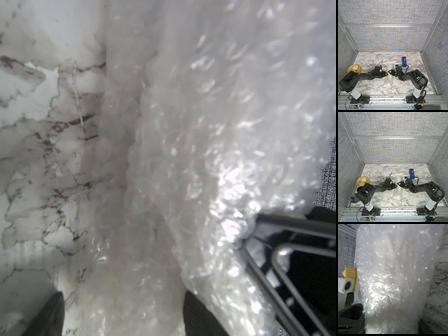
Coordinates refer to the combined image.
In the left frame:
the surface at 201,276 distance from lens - 9.7 cm
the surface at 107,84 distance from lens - 9.3 cm
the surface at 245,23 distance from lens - 7.1 cm
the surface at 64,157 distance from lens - 8.0 cm
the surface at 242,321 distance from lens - 10.2 cm
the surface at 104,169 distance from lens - 9.5 cm
